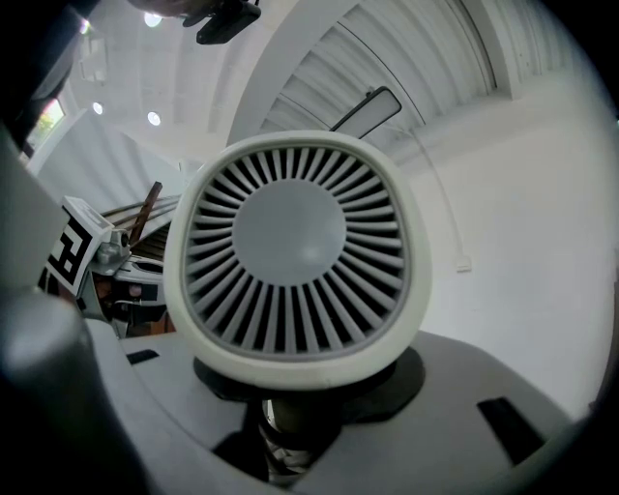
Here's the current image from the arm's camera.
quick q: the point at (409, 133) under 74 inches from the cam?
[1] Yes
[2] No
1

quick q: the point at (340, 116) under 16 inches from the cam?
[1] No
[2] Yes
1

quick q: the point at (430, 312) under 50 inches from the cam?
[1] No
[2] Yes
2

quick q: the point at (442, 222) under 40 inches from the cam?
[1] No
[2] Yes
2

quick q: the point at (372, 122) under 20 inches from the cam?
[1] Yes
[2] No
2

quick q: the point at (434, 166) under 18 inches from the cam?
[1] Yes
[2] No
2

